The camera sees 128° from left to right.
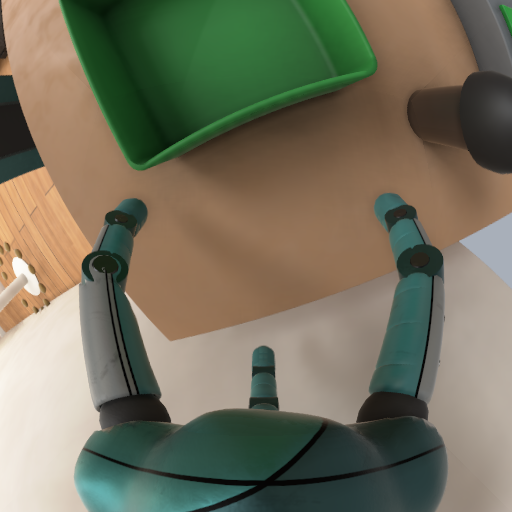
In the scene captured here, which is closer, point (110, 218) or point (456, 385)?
point (110, 218)

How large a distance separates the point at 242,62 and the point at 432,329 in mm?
152

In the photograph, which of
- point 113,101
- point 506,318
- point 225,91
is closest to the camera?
point 113,101

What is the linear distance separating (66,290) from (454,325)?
1.92 metres

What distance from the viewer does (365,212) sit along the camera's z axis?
5.89 inches

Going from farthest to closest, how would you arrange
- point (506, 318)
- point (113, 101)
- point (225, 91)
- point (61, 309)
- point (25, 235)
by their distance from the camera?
point (25, 235), point (61, 309), point (506, 318), point (225, 91), point (113, 101)

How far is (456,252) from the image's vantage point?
23.7 centimetres

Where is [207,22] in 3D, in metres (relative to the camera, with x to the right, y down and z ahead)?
(-0.029, -0.138, 0.083)

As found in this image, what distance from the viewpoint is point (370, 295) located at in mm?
265

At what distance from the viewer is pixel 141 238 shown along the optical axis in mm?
163

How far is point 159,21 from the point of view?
7.9 centimetres

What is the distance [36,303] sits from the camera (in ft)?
4.49

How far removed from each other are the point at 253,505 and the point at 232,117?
104mm

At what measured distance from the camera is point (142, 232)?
0.16 metres

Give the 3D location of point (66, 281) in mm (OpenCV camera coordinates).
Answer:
(-1315, 177, 1206)

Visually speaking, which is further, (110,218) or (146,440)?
(110,218)

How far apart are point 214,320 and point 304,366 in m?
0.11

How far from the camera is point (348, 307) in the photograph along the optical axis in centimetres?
26.7

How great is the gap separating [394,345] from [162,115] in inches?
6.26

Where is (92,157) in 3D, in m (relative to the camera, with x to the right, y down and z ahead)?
(-0.121, -0.073, 0.128)

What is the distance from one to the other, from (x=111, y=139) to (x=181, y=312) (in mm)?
158

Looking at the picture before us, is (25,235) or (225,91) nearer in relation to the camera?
(225,91)

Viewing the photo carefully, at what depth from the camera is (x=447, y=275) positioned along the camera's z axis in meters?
0.22
